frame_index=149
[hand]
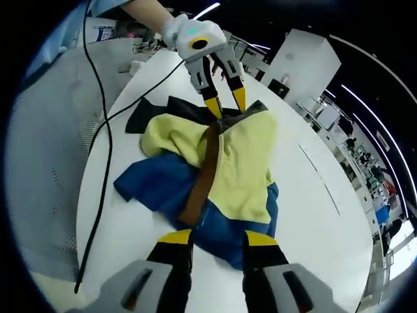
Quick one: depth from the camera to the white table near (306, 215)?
217 millimetres
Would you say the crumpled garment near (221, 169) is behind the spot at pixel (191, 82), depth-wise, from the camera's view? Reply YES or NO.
NO
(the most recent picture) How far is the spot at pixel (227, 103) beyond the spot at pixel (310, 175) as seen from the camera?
65 millimetres
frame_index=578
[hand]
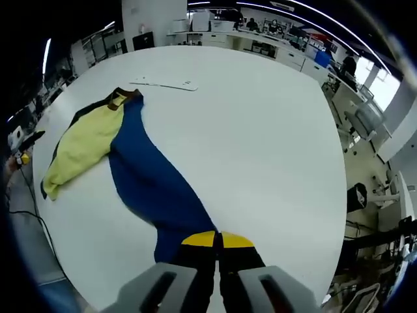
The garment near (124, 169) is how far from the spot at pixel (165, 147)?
83 millimetres
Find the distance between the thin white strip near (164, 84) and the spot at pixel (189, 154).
284 millimetres
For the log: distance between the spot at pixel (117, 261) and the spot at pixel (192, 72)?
539 millimetres
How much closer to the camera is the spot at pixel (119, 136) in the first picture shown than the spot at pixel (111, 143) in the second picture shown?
43 millimetres
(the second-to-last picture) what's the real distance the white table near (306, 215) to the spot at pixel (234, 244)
188 millimetres
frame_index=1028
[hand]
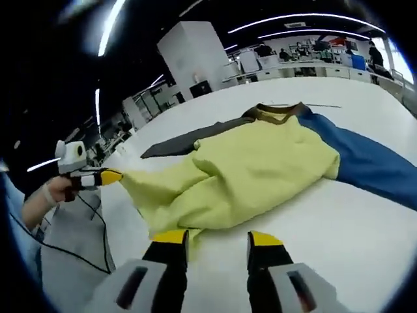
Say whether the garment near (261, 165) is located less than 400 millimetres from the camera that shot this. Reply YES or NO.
YES
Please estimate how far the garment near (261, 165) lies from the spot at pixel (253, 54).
2429 millimetres
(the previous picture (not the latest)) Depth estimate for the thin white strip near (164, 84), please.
342 millimetres
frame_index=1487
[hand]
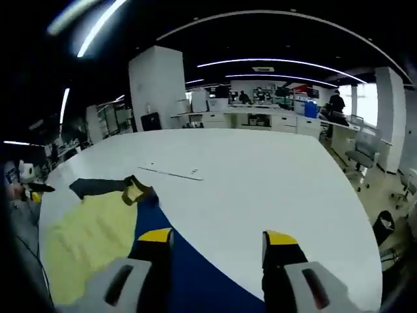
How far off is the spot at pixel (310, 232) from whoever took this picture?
177 millimetres
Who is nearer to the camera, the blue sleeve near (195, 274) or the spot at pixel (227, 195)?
The blue sleeve near (195, 274)
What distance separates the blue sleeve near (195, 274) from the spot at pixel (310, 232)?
199 millimetres
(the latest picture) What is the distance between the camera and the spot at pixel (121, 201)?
282 millimetres
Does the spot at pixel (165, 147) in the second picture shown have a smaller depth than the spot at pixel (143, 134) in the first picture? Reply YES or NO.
NO
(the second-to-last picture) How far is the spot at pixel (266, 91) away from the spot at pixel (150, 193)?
646 millimetres
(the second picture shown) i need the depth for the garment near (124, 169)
192 millimetres
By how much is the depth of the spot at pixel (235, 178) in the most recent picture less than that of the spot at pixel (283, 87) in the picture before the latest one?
170 millimetres
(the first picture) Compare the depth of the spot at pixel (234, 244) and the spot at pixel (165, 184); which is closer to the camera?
The spot at pixel (234, 244)
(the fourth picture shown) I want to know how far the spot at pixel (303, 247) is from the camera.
156 millimetres
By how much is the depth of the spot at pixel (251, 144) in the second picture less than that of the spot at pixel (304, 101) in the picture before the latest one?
86 millimetres
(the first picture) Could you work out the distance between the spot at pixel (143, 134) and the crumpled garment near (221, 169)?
135 millimetres
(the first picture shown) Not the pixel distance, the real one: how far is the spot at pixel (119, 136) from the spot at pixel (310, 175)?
456 millimetres
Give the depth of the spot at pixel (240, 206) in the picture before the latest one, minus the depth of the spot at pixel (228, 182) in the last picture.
-208 millimetres
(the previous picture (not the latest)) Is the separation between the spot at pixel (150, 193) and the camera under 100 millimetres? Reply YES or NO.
NO
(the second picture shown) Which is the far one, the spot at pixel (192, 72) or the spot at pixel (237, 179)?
The spot at pixel (192, 72)
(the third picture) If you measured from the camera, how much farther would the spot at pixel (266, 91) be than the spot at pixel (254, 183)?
416 millimetres
